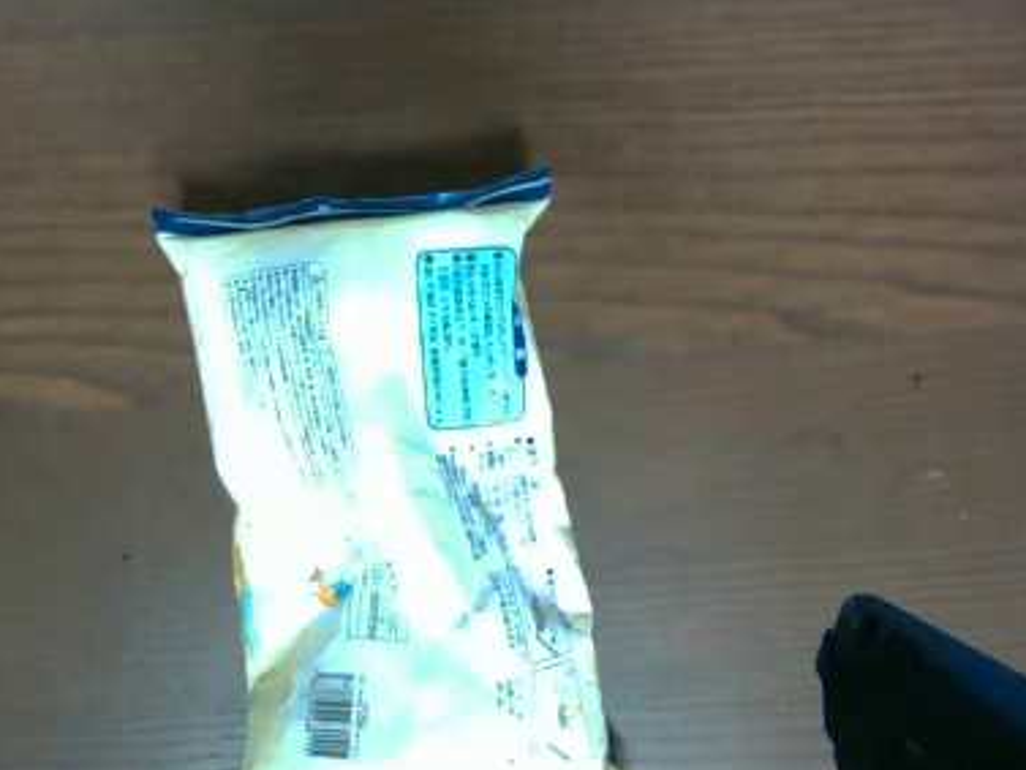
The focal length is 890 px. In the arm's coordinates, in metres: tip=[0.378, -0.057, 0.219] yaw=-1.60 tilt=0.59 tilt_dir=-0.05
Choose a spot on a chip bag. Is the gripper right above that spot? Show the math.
Chip bag: at (417, 616)
Spot straight below the gripper: (377, 522)
Gap right in the picture ~ 0.013 m
Gap up in the picture ~ -0.029 m
Picture right, in the arm's axes = (cos(yaw), sin(yaw)) = (cos(-1.60), sin(-1.60)) = (-0.029, -1.000)
Picture up, in the arm's axes = (-sin(yaw), cos(yaw)) = (1.000, -0.029)
Move = gap right * picture right + gap up * picture up = 0.013 * (-0.029, -1.000) + (-0.029) * (1.000, -0.029) = (-0.029, -0.012) m
Target = tip + move = (0.378, -0.057) + (-0.029, -0.012) = (0.349, -0.069) m
Length of the move = sqrt((-0.029)**2 + (-0.012)**2) = 0.031 m
Lined up (within 0.02 m)? 0.031 >= 0.02, so no
